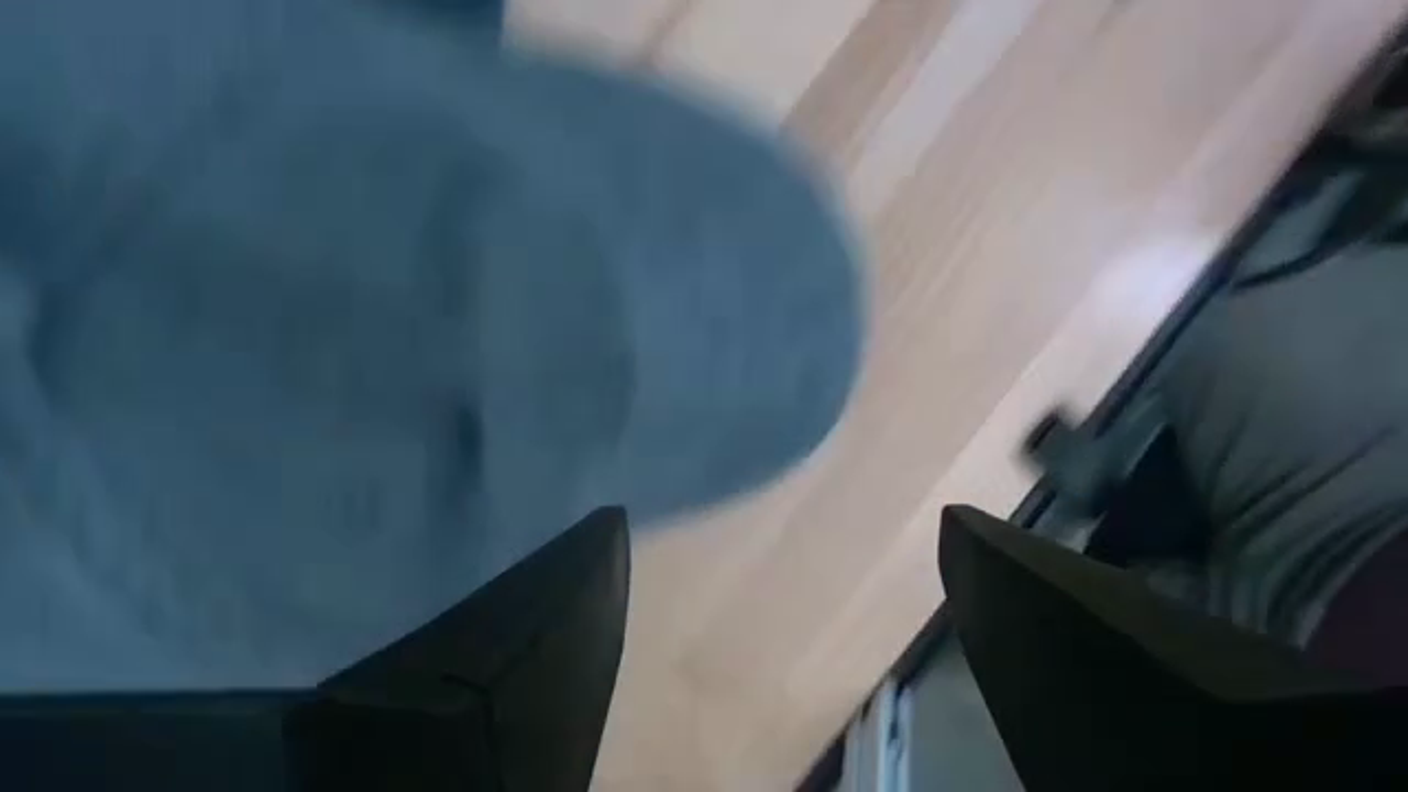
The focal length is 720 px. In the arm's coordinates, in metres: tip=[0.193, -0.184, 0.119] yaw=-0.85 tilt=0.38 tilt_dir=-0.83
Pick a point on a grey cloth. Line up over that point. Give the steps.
Grey cloth: at (432, 289)
Where the gripper would land: (590, 336)
Offset right in the picture ~ -0.045 m
Offset up in the picture ~ 0.018 m
Picture right, in the arm's axes = (cos(yaw), sin(yaw)) = (cos(-0.85), sin(-0.85)) = (0.660, -0.751)
Picture up, in the arm's axes = (-sin(yaw), cos(yaw)) = (0.751, 0.660)
Move = offset right * picture right + offset up * picture up = -0.045 * (0.660, -0.751) + 0.018 * (0.751, 0.660) = (-0.016, 0.046) m
Target = tip + move = (0.193, -0.184) + (-0.016, 0.046) = (0.177, -0.138) m
Length of the move = sqrt((-0.016)**2 + 0.046**2) = 0.049 m
Already lined up (within 0.02 m)? 0.049 >= 0.02, so no
